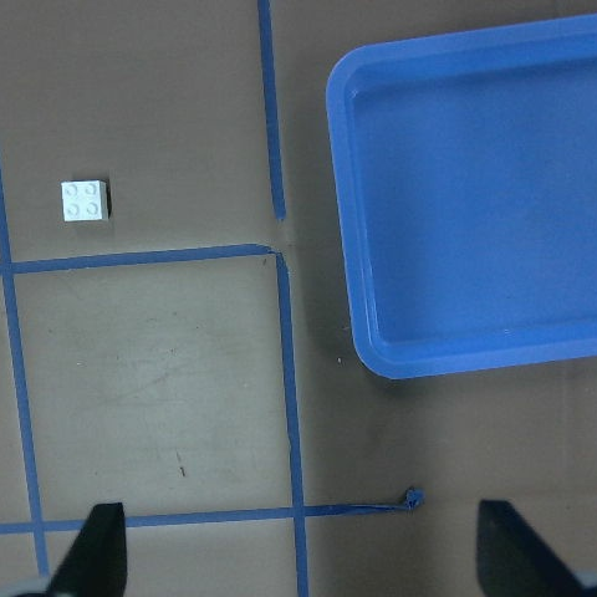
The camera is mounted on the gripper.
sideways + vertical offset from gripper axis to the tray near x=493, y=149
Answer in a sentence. Move 180 millimetres to the right and 146 millimetres up.
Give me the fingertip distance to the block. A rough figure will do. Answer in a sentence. That's about 390 millimetres.
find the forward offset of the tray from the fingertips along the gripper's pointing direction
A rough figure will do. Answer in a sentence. It's 341 millimetres.
